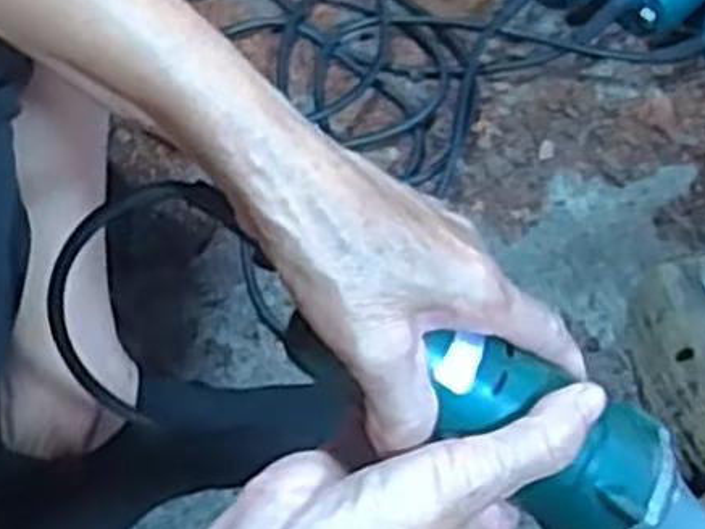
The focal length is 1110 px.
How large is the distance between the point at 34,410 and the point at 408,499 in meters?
0.245

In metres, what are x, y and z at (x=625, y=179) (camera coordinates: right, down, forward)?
(0.174, -0.054, 0.712)

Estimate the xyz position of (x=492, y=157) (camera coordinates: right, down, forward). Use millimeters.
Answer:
(90, -69, 714)

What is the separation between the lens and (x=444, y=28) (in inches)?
29.27

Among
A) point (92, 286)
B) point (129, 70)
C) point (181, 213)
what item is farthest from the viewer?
point (181, 213)

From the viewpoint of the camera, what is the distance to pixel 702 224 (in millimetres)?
702

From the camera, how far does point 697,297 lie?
563 mm

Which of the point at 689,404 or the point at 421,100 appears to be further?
the point at 421,100

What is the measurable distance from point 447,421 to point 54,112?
0.670ft

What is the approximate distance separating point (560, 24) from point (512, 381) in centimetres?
42.0

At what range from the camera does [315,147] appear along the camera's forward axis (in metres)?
0.349

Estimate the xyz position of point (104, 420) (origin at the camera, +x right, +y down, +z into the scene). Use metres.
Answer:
(-0.122, 0.076, 0.547)

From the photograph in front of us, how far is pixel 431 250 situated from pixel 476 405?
0.211ft

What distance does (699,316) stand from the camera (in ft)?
1.826

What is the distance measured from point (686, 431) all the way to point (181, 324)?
295mm

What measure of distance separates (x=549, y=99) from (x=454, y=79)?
6.4cm

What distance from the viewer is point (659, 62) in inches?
29.12

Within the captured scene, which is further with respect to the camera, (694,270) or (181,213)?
(181,213)

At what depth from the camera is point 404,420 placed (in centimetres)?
37.4

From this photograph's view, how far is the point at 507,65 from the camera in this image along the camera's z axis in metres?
0.739

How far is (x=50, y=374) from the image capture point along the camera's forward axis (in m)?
0.533

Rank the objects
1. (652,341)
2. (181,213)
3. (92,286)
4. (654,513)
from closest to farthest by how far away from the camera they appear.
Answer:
(654,513) < (92,286) < (652,341) < (181,213)

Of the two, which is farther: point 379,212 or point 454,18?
point 454,18
